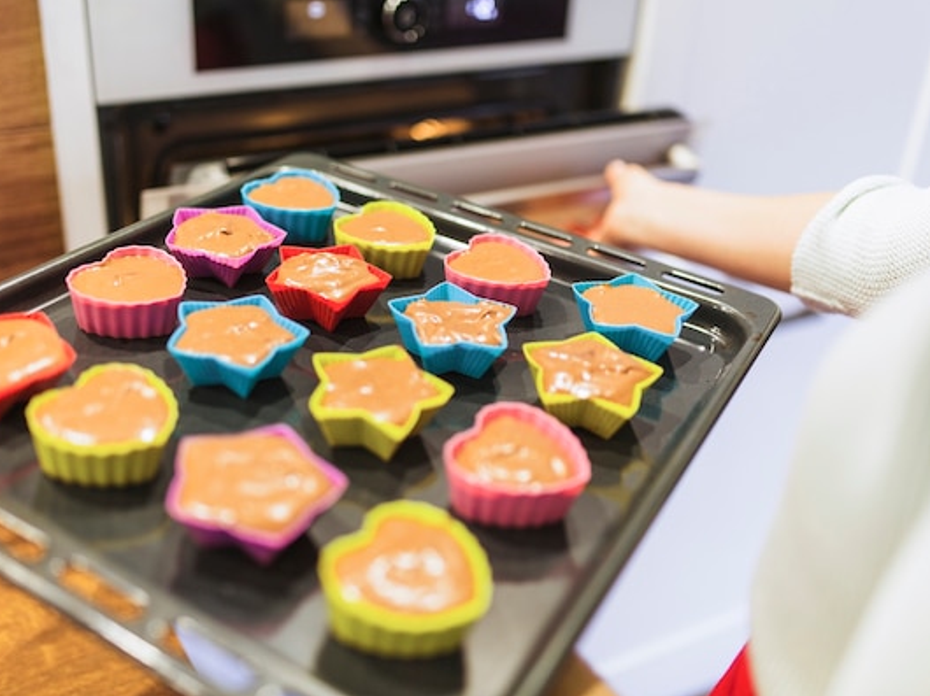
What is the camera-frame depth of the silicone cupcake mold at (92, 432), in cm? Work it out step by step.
Opposite edges: (25, 417), (178, 417)
Real span across the line of sight ≈ 8.2 cm
Span in pixels = 178 - 25 = 153 px
Focal length ≈ 980 px
Distance = focal length · real span / span in pixels = 980 · 8.2 / 153 = 52.5 cm
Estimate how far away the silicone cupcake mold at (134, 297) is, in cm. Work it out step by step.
Opposite edges: (65, 281), (187, 281)
Real span across the line of sight ≈ 7.9 cm
Span in pixels = 187 - 65 = 122 px
Distance = focal length · real span / span in pixels = 980 · 7.9 / 122 = 63.5 cm
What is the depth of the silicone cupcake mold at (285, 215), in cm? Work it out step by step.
Opposite edges: (241, 201), (339, 201)
Real span across the line of sight ≈ 7.5 cm
Span in pixels = 339 - 241 = 98 px
Distance = focal length · real span / span in pixels = 980 · 7.5 / 98 = 75.0 cm
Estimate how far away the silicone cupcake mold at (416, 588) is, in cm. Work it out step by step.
Opposite edges: (318, 576), (492, 577)
Real span across the line of sight ≈ 8.0 cm
Span in pixels = √((492 - 318)² + (577 - 576)²) = 174 px
Distance = focal length · real span / span in pixels = 980 · 8.0 / 174 = 45.1 cm
